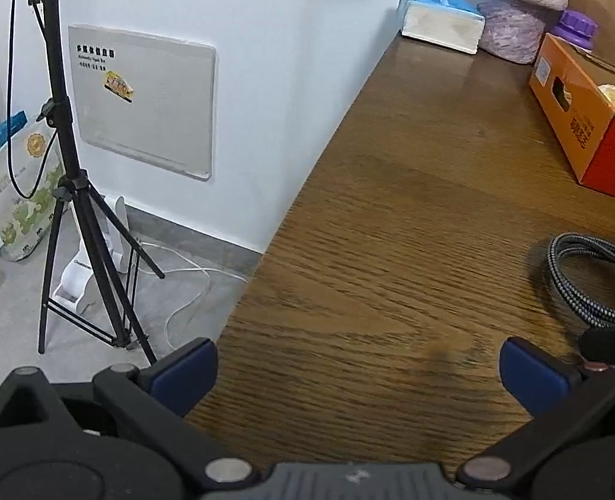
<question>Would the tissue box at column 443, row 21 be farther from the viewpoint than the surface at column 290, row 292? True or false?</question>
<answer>true</answer>
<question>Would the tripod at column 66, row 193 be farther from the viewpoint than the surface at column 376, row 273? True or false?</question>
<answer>true</answer>
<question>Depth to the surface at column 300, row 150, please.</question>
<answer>Estimated at 88 centimetres.</answer>
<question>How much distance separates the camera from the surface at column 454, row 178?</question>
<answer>Looks like 29 centimetres.</answer>
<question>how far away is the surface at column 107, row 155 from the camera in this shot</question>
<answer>It's 108 centimetres away.</answer>
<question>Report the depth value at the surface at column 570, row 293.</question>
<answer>I'd estimate 20 centimetres.</answer>
